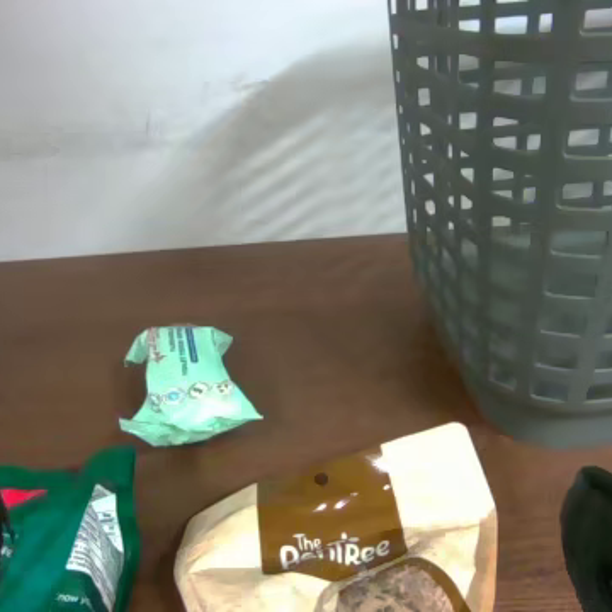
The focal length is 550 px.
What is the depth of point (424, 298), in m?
0.474
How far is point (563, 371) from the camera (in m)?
0.288
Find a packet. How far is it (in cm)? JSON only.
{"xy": [196, 407], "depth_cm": 33.5}
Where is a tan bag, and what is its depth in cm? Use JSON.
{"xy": [361, 534], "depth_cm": 25.7}
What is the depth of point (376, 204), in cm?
61.1
